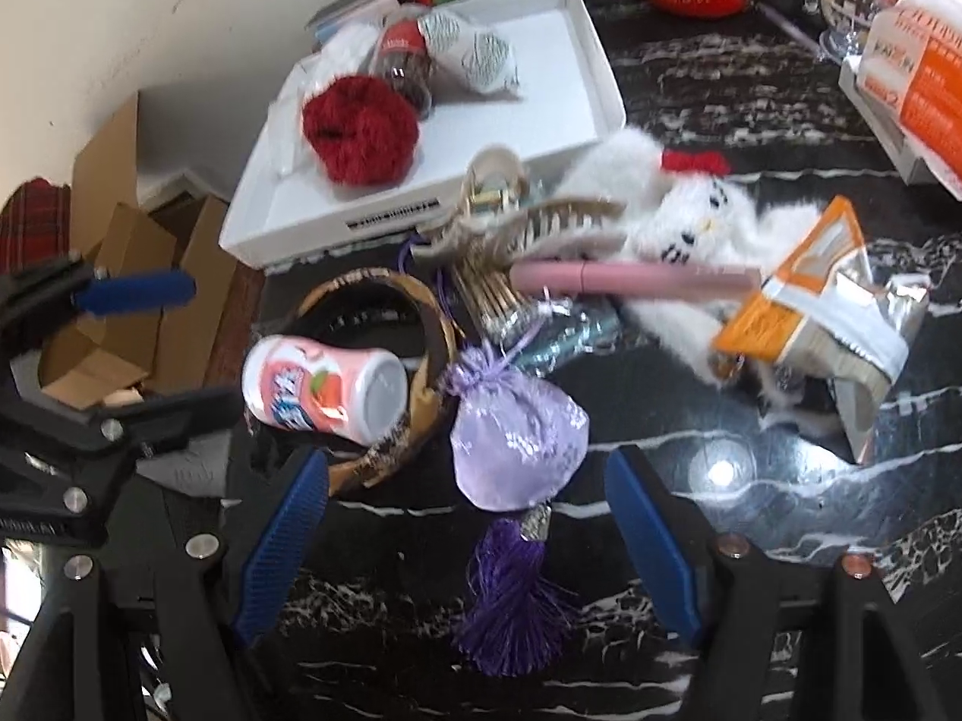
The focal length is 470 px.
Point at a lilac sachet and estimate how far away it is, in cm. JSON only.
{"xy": [515, 439], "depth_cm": 19.6}
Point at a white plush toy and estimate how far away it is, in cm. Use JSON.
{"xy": [690, 219], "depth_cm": 20.9}
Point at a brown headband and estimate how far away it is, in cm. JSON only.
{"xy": [429, 324], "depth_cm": 24.3}
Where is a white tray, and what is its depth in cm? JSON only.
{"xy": [335, 234], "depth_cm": 32.2}
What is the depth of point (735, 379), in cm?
19.6
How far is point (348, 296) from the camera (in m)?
0.290
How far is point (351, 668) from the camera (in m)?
0.200
